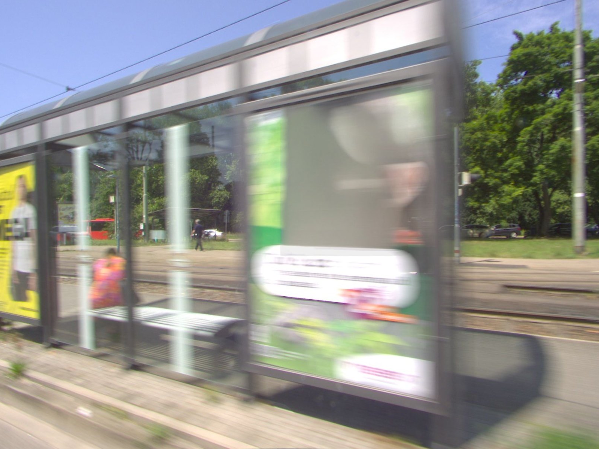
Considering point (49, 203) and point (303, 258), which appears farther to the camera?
point (49, 203)

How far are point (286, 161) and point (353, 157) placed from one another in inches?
18.8

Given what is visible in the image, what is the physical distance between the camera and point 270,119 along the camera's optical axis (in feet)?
8.34

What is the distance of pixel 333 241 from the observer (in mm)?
2331

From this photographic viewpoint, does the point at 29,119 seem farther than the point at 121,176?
Yes

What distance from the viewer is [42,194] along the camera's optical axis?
13.1 ft

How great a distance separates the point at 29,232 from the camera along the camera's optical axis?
4123mm

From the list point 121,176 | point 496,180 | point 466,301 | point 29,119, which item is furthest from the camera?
point 496,180

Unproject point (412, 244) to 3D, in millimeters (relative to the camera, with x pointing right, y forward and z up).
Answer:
(638, 2096, -108)

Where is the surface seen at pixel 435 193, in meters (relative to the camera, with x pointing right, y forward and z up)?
(0.74, 2.03, 0.16)

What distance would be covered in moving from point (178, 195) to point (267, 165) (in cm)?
93

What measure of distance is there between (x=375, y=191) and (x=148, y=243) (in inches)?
1198

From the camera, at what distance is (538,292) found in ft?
27.8

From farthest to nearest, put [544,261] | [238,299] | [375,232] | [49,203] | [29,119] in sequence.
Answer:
[544,261] > [238,299] > [29,119] > [49,203] > [375,232]

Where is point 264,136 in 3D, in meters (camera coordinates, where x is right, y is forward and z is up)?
(-0.24, 2.57, 0.59)

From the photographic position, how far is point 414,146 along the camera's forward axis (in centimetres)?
210

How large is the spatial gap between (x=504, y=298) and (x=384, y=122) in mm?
6297

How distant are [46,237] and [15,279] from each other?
2.50 feet

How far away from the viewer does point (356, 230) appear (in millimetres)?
2266

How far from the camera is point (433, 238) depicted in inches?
79.4

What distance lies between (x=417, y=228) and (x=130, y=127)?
276cm

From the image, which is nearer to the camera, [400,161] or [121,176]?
[400,161]

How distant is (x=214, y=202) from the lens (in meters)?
59.8
